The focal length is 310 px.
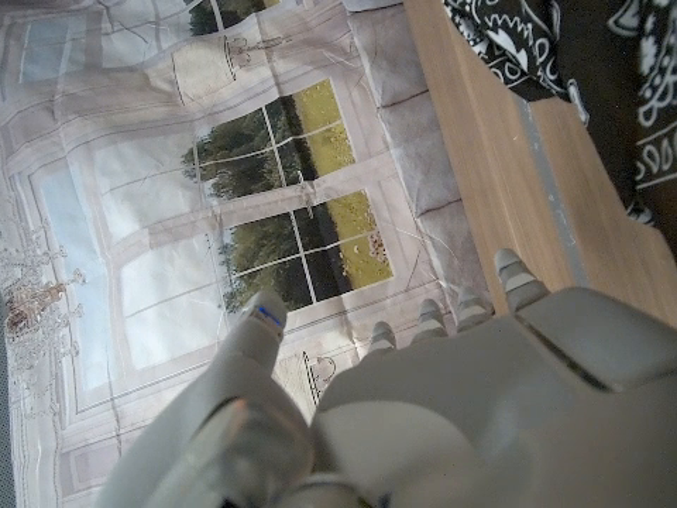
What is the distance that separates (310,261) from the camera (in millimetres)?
496

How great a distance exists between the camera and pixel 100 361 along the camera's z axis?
1.785 ft

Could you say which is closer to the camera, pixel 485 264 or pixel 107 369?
pixel 485 264

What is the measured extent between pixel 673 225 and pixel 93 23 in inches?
38.13

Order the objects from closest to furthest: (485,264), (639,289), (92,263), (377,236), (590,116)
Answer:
1. (590,116)
2. (639,289)
3. (485,264)
4. (377,236)
5. (92,263)

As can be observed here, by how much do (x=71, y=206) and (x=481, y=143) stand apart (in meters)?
0.66

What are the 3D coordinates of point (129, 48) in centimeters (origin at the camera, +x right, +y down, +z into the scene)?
(-40.0, -36.6, 67.7)

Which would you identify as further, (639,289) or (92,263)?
(92,263)

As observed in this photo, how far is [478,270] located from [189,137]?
20.89 inches

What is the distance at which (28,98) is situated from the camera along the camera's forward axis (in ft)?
2.14

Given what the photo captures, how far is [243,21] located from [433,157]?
446mm

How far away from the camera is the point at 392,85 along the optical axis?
538 millimetres

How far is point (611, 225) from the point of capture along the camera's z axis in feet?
0.55

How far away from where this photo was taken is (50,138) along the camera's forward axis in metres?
0.62

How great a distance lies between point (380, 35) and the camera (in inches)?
22.05

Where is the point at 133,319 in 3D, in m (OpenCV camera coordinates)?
(-0.308, 0.093, 0.520)

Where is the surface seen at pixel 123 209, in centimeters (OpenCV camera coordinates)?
(-33.7, -6.4, 55.0)

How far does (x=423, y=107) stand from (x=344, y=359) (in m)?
0.40

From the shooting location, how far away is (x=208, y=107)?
606 mm

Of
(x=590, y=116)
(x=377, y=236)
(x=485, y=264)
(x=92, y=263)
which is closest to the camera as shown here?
(x=590, y=116)

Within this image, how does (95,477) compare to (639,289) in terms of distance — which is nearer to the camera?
(639,289)

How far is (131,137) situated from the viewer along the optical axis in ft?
1.94

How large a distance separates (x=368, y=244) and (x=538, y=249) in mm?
267
